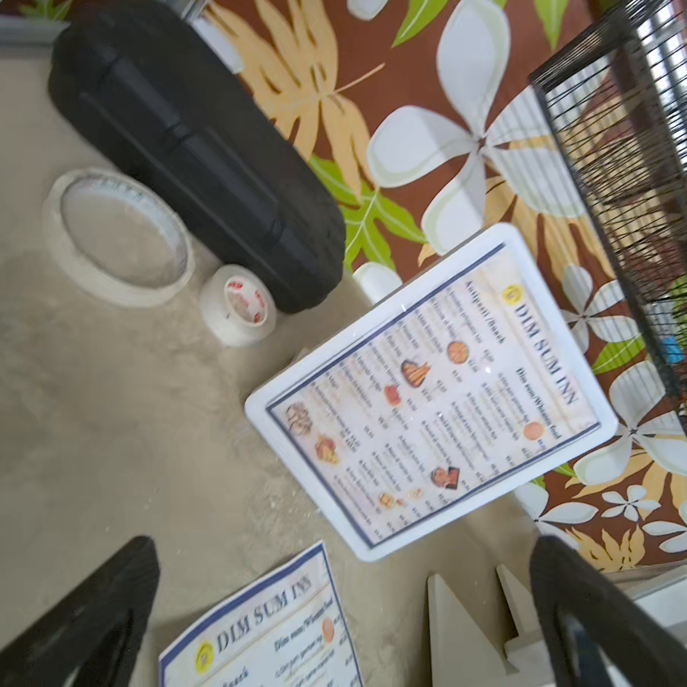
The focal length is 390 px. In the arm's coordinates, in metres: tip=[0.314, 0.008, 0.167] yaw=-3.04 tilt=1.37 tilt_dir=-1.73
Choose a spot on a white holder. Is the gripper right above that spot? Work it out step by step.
White holder: pixel (462, 642)
Going straight down, the gripper lands at: (73, 636)
Gap right in the picture ≈ 0.358 m
Gap up in the picture ≈ 0.035 m
Picture right, in the arm's axes = (cos(yaw), sin(yaw)) = (cos(-3.04), sin(-3.04)) = (-0.995, -0.101)
Picture up, in the arm's axes = (-sin(yaw), cos(yaw)) = (0.101, -0.995)
Move = gap right · picture right + gap up · picture up = 0.358 · (-0.995, -0.101) + 0.035 · (0.101, -0.995) = (-0.353, -0.071) m
New position = tip + move = (0.314, 0.008) + (-0.353, -0.071) = (-0.039, -0.063) m
Distance to move = √((-0.353)² + (-0.071)²) = 0.360 m
Lined up (within 0.02 m)? 0.360 ≥ 0.02, so no
